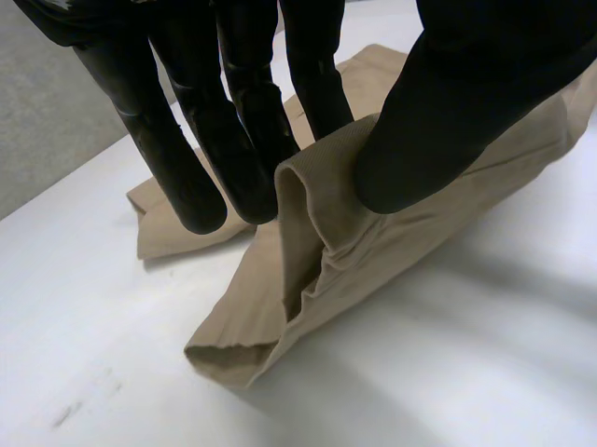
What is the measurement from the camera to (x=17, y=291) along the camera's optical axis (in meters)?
0.515

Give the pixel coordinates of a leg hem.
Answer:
(313, 200)

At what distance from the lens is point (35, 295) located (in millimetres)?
491

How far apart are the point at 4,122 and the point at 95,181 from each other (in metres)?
0.190

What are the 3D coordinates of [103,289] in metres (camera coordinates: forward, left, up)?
(0.455, 0.246, -0.078)

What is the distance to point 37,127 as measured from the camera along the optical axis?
70.2 cm

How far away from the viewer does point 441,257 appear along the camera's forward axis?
12.80 inches

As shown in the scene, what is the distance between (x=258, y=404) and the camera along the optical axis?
291 millimetres

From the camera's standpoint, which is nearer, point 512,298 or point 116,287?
point 512,298

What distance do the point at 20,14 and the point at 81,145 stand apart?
0.240 metres

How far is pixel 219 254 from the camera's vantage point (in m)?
0.431

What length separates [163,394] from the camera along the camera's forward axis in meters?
0.326

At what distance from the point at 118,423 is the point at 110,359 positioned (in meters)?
0.072

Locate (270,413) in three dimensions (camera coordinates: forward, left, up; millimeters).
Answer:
(283, 22, -145)

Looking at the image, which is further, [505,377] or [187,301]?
[187,301]

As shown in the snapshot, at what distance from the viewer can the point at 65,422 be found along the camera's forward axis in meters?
0.339

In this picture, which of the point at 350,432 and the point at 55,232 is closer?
the point at 350,432

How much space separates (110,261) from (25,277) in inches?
6.04
